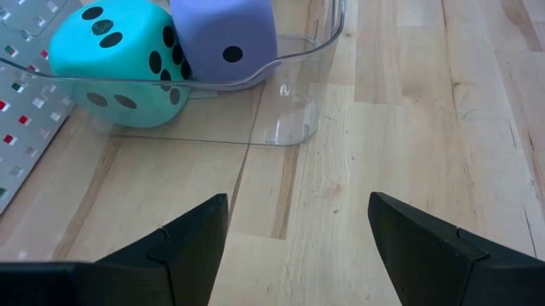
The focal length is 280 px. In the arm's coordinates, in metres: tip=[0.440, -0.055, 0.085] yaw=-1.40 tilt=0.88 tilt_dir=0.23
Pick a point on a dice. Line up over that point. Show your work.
Dice: pixel (115, 63)
Spot straight below the gripper: (300, 253)
Gap right in the picture ≈ -0.125 m
Gap up in the picture ≈ 0.116 m
Picture right, in the arm's axes = (cos(yaw), sin(yaw)) = (cos(-1.40), sin(-1.40)) = (0.170, -0.985)
Picture up, in the arm's axes = (-sin(yaw), cos(yaw)) = (0.985, 0.170)
Move = gap right × picture right + gap up × picture up = -0.125 × (0.170, -0.985) + 0.116 × (0.985, 0.170) = (0.093, 0.143) m
Target = tip + move = (0.440, -0.055) + (0.093, 0.143) = (0.533, 0.088) m
Length of the move = √(0.093² + 0.143²) = 0.171 m
Already lined up (within 0.02 m)? 0.171 ≥ 0.02, so no
